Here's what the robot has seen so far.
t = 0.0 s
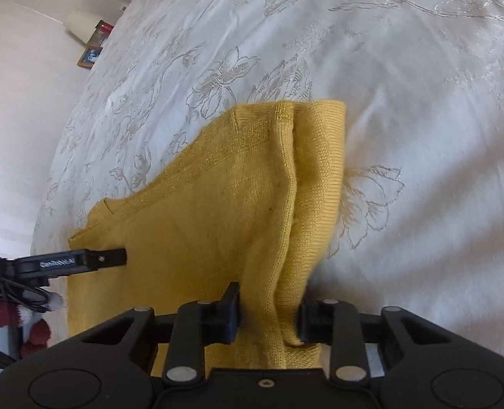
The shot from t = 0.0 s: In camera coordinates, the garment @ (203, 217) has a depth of 0.176 metres.
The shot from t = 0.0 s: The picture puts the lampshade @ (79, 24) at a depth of 1.299 metres.
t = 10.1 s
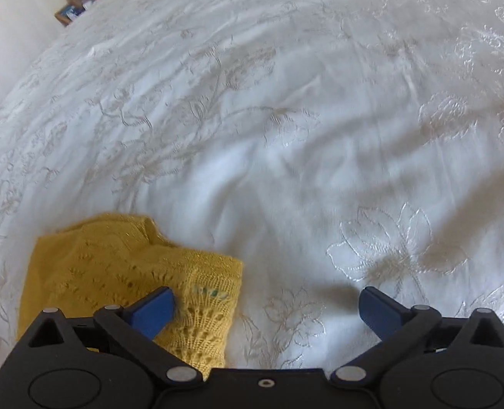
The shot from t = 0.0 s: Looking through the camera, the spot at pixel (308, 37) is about 0.168 metres away.
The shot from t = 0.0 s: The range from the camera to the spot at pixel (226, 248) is 0.152 metres.
